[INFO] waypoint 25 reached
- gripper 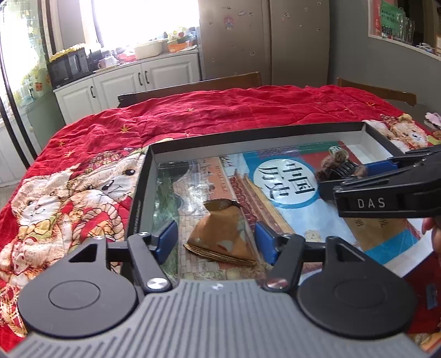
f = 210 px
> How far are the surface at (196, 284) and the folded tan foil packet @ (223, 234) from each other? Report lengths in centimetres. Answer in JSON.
{"value_cm": 8.3}
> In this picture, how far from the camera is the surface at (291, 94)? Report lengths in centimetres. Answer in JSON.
{"value_cm": 44.1}
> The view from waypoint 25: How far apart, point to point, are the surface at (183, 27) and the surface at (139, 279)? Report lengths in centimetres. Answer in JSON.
{"value_cm": 191.2}
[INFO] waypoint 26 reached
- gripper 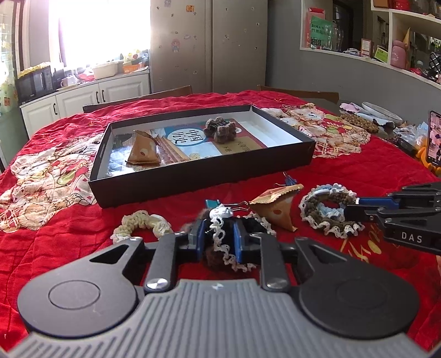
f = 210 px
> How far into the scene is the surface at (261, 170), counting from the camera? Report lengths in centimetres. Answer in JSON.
{"value_cm": 27.9}
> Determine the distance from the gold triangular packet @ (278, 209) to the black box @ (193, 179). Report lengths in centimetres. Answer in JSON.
{"value_cm": 10.9}
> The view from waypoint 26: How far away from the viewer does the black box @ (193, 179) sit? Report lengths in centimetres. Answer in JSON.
{"value_cm": 24.8}
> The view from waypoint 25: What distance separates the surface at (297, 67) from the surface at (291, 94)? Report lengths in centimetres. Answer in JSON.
{"value_cm": 100.8}
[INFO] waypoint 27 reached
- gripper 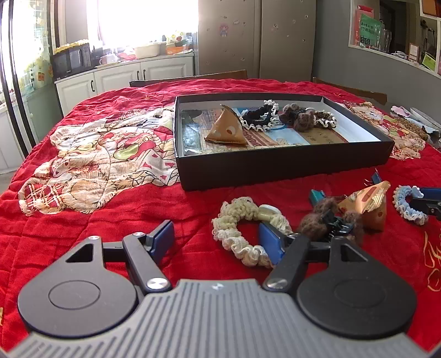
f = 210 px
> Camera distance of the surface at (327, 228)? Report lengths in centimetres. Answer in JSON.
{"value_cm": 13.8}
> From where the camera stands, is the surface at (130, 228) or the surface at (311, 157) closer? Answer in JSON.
{"value": "surface at (130, 228)"}
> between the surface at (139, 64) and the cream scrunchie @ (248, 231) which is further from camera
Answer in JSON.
{"value": "surface at (139, 64)"}
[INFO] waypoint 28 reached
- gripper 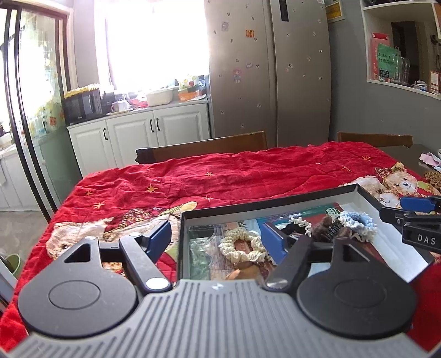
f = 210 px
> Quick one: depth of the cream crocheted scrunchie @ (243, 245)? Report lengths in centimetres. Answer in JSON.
{"value_cm": 27.4}
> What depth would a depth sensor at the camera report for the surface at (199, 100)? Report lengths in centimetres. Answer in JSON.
{"value_cm": 168.2}
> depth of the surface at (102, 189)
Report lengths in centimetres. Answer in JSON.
{"value_cm": 45.5}
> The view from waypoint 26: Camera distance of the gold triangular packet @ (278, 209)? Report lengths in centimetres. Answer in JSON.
{"value_cm": 19.2}
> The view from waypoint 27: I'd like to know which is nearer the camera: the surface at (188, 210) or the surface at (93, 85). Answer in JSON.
{"value": "surface at (188, 210)"}
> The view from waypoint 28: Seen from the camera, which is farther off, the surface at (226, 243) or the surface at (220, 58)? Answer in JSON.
{"value": "surface at (220, 58)"}
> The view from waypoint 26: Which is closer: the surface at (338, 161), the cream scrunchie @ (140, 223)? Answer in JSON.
{"value": "cream scrunchie @ (140, 223)"}
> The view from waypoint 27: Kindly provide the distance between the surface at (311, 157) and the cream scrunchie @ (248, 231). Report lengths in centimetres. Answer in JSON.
{"value_cm": 11.2}
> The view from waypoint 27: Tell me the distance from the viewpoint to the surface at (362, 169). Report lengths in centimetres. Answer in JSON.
{"value_cm": 24.0}
